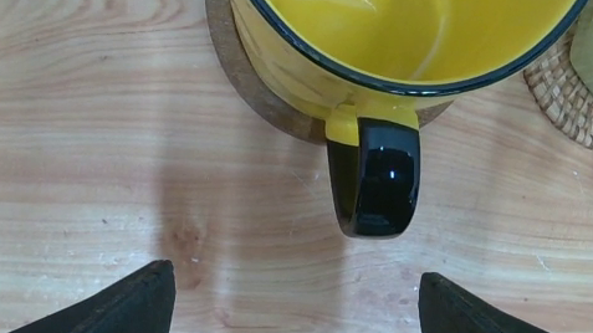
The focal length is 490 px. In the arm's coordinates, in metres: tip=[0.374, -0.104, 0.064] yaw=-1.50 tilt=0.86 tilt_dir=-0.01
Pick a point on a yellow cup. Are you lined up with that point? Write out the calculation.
Yellow cup: pixel (373, 19)
Where the gripper would land if lowered straight down: (284, 262)
Gap right in the picture ≈ 0.032 m
Gap up in the picture ≈ 0.096 m
Picture right, in the arm's axes = (cos(yaw), sin(yaw)) = (cos(-1.50), sin(-1.50)) = (0.071, -0.997)
Picture up, in the arm's axes = (-sin(yaw), cos(yaw)) = (0.997, 0.071)
Move = gap right · picture right + gap up · picture up = 0.032 · (0.071, -0.997) + 0.096 · (0.997, 0.071) = (0.098, -0.025) m
Target = tip + move = (0.374, -0.104) + (0.098, -0.025) = (0.472, -0.129) m
Distance to move = √(0.098² + (-0.025)²) = 0.101 m
Lined up (within 0.02 m)? 0.101 ≥ 0.02, so no
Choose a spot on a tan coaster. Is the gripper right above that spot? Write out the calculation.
Tan coaster: pixel (561, 93)
Where the gripper would land if lowered straight down: (284, 262)
Gap right in the picture ≈ 0.112 m
Gap up in the picture ≈ 0.072 m
Picture right, in the arm's axes = (cos(yaw), sin(yaw)) = (cos(-1.50), sin(-1.50)) = (0.071, -0.997)
Picture up, in the arm's axes = (-sin(yaw), cos(yaw)) = (0.997, 0.071)
Move = gap right · picture right + gap up · picture up = 0.112 · (0.071, -0.997) + 0.072 · (0.997, 0.071) = (0.080, -0.107) m
Target = tip + move = (0.374, -0.104) + (0.080, -0.107) = (0.454, -0.211) m
Distance to move = √(0.080² + (-0.107)²) = 0.134 m
Lined up (within 0.02 m)? 0.134 ≥ 0.02, so no
